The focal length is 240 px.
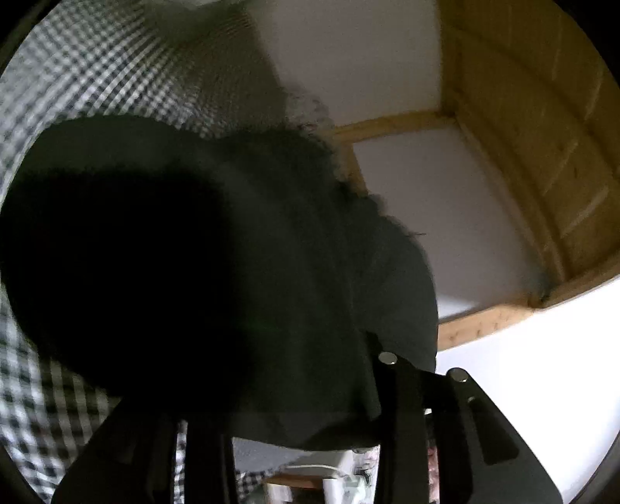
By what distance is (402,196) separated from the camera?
37.79 inches

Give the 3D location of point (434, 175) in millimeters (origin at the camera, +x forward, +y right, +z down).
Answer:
(935, 558, -380)

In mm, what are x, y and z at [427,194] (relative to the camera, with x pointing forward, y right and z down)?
(924, 501, -281)

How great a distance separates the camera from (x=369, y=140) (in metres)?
1.101

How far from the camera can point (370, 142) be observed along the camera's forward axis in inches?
43.05

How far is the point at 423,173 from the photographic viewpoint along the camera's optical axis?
3.150ft

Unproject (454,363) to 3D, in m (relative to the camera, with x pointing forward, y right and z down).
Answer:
(0.738, 0.547, 0.397)

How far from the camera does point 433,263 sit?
83.4cm

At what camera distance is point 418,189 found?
0.945 m

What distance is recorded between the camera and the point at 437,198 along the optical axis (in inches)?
35.48

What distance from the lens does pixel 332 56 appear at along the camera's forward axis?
848mm

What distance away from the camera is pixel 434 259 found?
2.736ft
